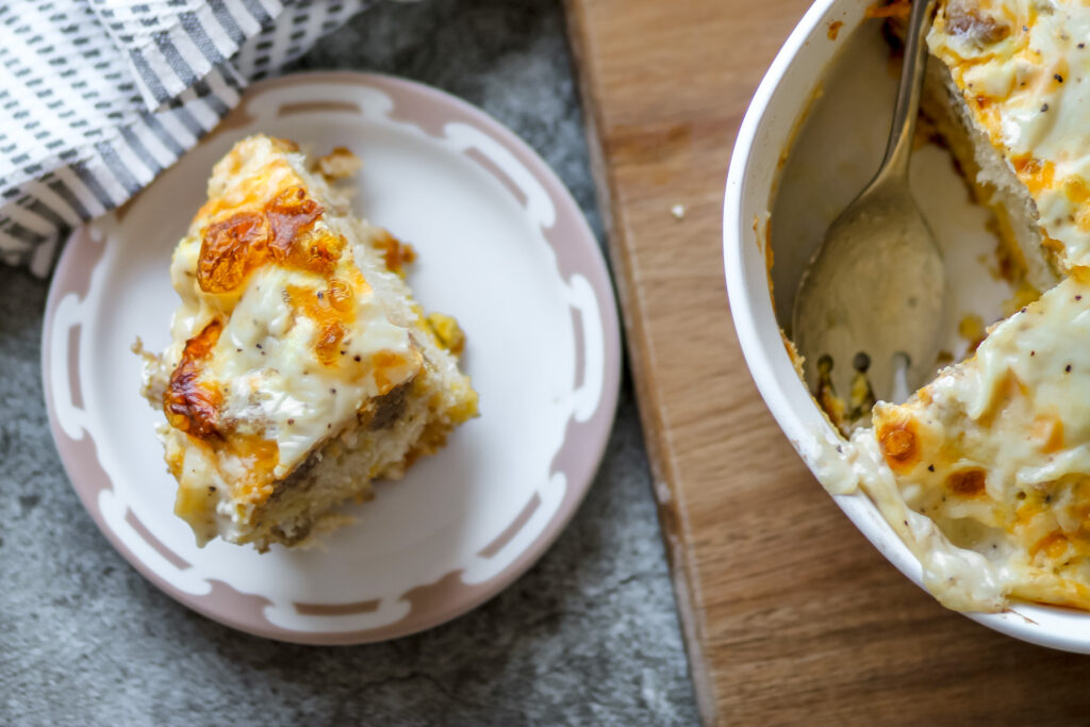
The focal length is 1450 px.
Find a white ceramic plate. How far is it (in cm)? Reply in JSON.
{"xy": [457, 269], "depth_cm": 46.0}
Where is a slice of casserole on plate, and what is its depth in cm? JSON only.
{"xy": [294, 354], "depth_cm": 38.9}
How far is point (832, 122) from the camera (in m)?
0.414
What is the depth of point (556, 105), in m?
0.480
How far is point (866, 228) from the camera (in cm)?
41.4
